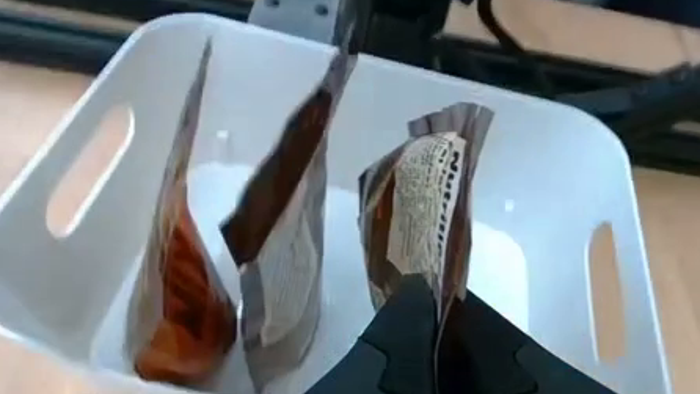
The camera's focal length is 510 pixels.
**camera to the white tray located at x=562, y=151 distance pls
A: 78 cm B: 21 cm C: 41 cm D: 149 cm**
B

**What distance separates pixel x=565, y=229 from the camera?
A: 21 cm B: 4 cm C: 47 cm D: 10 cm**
A

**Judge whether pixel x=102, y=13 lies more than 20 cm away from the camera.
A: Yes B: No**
A

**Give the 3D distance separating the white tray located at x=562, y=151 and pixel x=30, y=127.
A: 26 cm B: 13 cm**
A

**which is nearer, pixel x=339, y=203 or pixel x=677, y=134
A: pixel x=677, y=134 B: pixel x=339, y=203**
B

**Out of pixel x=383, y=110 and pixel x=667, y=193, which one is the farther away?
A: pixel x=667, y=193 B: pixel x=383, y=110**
A

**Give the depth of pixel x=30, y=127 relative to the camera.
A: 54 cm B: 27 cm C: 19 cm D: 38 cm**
B

